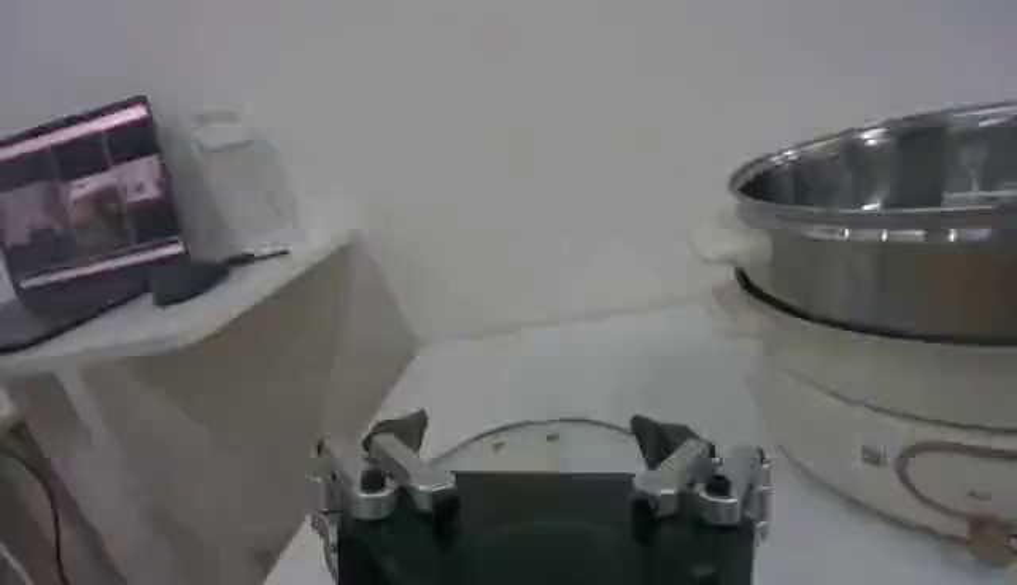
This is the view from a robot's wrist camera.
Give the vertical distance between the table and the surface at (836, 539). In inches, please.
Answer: 0.0 in
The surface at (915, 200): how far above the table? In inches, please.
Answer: 5.9 in
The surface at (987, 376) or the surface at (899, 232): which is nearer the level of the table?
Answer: the surface at (987, 376)
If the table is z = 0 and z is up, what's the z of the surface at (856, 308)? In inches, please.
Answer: 6.5 in
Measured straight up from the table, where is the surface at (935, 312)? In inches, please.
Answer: 6.7 in
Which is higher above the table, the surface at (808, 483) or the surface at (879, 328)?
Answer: the surface at (879, 328)
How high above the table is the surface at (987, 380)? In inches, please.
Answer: 5.1 in
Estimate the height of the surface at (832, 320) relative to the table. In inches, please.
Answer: 6.1 in
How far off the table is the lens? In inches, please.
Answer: 13.1 in
